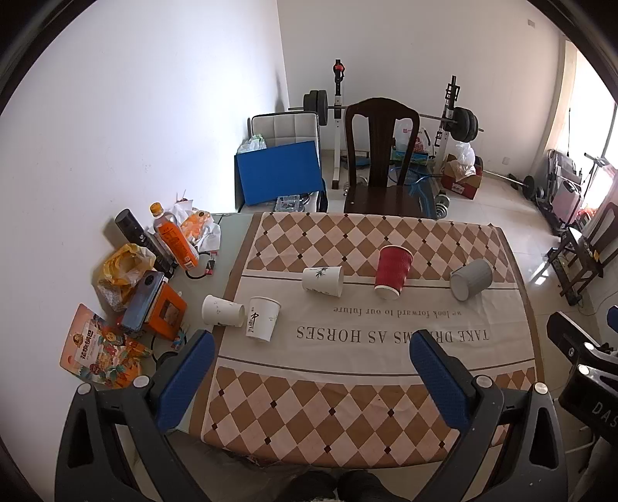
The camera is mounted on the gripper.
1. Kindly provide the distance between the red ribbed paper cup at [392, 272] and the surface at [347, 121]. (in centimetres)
approx. 98.0 centimetres
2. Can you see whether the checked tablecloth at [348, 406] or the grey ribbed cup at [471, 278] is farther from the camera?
the grey ribbed cup
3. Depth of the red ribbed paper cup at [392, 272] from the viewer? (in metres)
approx. 0.526 metres
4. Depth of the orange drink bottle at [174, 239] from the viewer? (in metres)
approx. 0.553 metres
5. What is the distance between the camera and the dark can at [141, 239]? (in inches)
approx. 19.9 inches
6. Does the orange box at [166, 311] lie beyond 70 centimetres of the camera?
no
